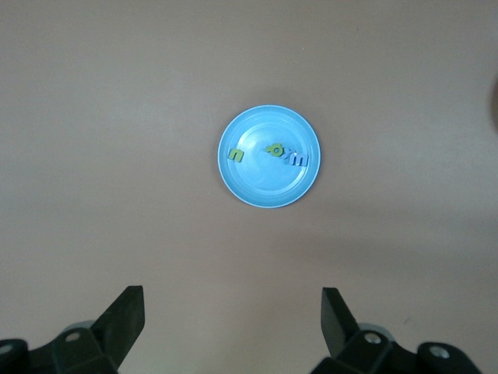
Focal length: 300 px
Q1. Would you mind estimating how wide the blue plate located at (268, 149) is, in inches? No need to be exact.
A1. About 8 inches.

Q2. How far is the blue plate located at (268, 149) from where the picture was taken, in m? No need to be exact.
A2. About 0.61 metres.

